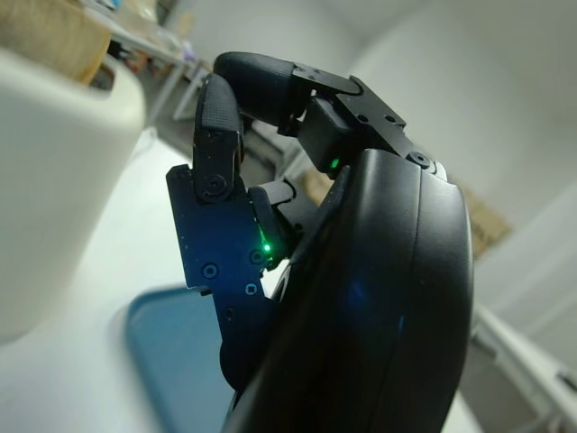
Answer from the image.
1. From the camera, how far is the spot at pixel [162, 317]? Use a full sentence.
Along the camera's viewing axis, the spot at pixel [162, 317] is 25.5 cm out.
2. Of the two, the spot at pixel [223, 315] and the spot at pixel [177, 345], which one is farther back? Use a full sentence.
For the spot at pixel [223, 315] versus the spot at pixel [177, 345], the deeper object is the spot at pixel [177, 345].
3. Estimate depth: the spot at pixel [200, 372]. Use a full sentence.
As far as I can tell, the spot at pixel [200, 372] is 23.7 cm from the camera.
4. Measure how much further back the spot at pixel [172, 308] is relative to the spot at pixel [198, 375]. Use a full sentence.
The depth offset of the spot at pixel [172, 308] relative to the spot at pixel [198, 375] is 3.7 cm.
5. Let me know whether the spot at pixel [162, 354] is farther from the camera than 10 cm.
yes
